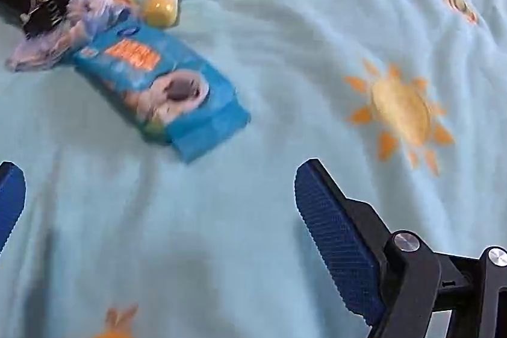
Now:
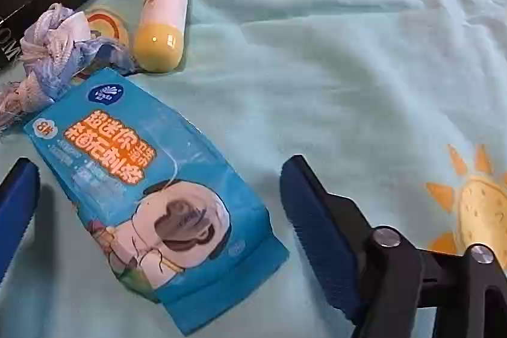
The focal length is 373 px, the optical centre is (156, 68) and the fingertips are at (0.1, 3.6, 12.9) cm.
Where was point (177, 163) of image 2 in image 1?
[176, 62]
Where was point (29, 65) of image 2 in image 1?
[75, 18]
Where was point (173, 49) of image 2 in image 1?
[171, 12]
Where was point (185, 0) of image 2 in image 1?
out of view
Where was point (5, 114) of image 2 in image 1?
[58, 50]
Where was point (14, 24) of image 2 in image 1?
out of view
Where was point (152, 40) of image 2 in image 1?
[156, 5]
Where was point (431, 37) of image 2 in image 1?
[358, 3]
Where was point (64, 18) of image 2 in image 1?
out of view
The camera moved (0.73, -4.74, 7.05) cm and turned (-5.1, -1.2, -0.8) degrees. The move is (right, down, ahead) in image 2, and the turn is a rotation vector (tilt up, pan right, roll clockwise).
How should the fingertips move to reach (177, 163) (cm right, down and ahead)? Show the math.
Same point in image 1: (176, 62)
Lens distortion: small
Corrected for the turn = (176, 62) rotated by (5.1, 1.2, 0.8) degrees = (184, 29)
Parallax in y = 29 − 163 = -134 px
Pixels from centre = 29 − 68 = -39 px
Depth = (focal length × move down − pixels from centre × move ahead) ÷ parallax = (373 × (-4.74) − (-39) × 7.05) ÷ (-134) = (-1768.02 − (-274.95)) ÷ (-134) = -1493.07 ÷ (-134) = 11.1 cm
Right of the camera = (x − centre x) × depth ÷ focal length = (177 − 156) × 11.1 ÷ 373 = 0.6 cm
Down from the camera = (y − centre y) × depth ÷ focal length = (163 − 68) × 11.1 ÷ 373 = 2.8 cm
From the fingertips = (right, down, depth) − fingertips = (0.6, 2.8, 11.1) − (0.1, 3.6, 12.9) = (0.5, -0.8, -1.8) cm
If I closed now, would that point be between the fingertips? maybe
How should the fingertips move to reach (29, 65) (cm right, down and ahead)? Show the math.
Same point in image 1: (75, 18)
Lens distortion: small
Corrected for the turn = (75, 18) rotated by (5.1, 1.2, 0.8) degrees = (83, -17)
Parallax in y = -17 − 65 = -82 px
Pixels from centre = -17 − 68 = -85 px
Depth = (focal length × move down − pixels from centre × move ahead) ÷ parallax = (373 × (-4.74) − (-85) × 7.05) ÷ (-82) = (-1768.02 − (-599.25)) ÷ (-82) = -1168.77 ÷ (-82) = 14.3 cm
Right of the camera = (x − centre x) × depth ÷ focal length = (29 − 156) × 14.3 ÷ 373 = -4.9 cm
Down from the camera = (y − centre y) × depth ÷ focal length = (65 − 68) × 14.3 ÷ 373 = -0.1 cm
From the fingertips = (right, down, depth) − fingertips = (-4.9, -0.1, 14.3) − (0.1, 3.6, 12.9) = (-5.0, -3.7, 1.4) cm
If I closed now, would that point be between the fingertips? no
